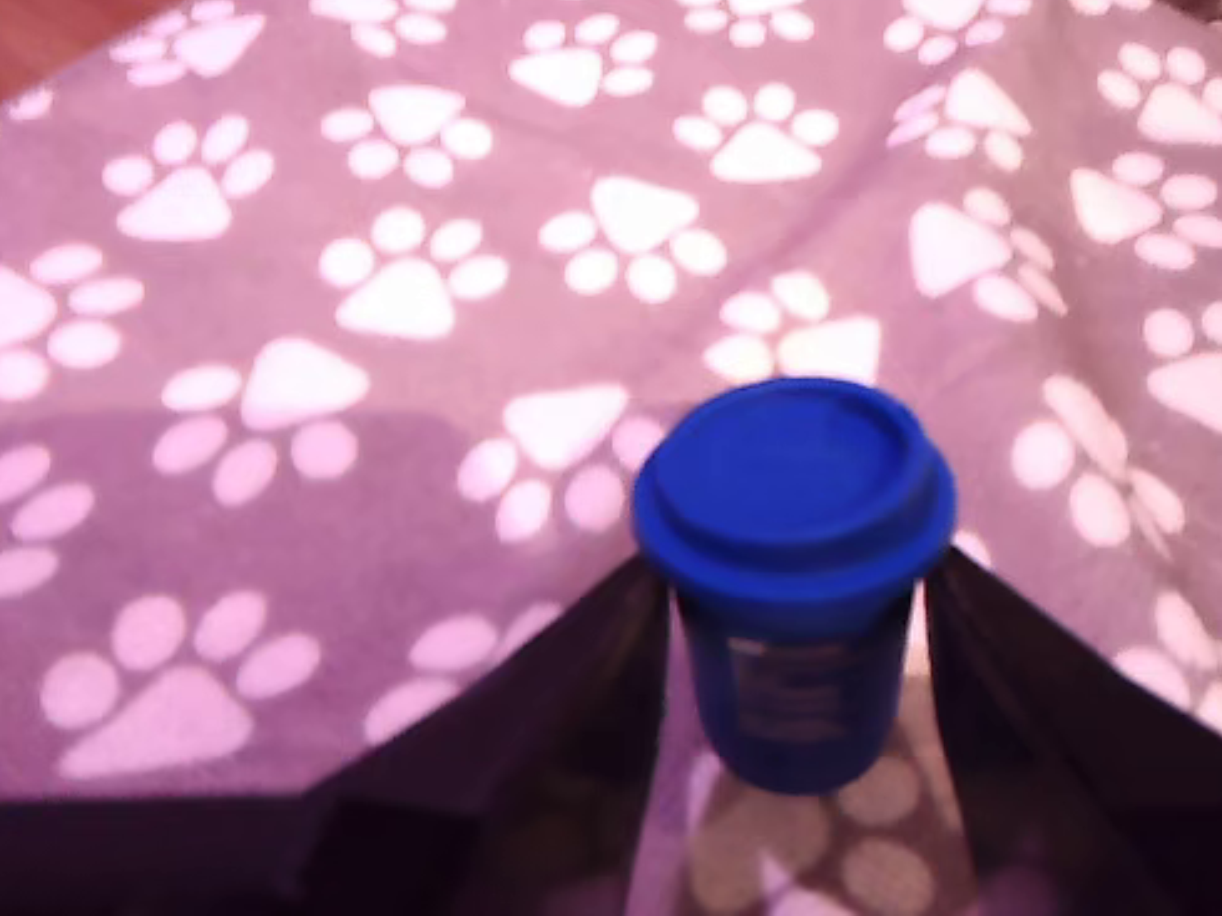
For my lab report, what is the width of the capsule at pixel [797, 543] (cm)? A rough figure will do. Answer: 3 cm.
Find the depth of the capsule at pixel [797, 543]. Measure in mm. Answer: 107 mm.
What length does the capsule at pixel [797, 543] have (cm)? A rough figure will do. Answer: 5 cm.
